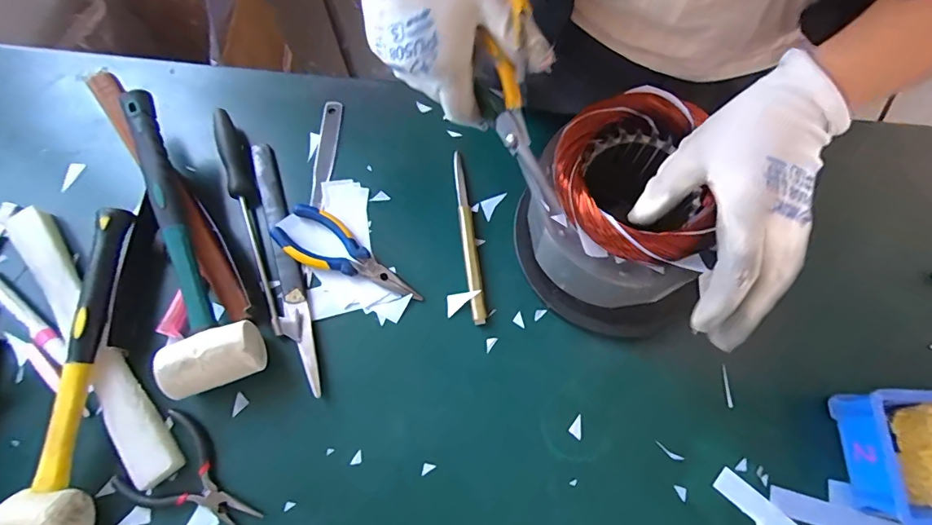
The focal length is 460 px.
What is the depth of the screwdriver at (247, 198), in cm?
44.9
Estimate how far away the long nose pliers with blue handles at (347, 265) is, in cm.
43.7
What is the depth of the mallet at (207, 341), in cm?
41.8
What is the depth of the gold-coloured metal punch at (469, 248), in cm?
45.4
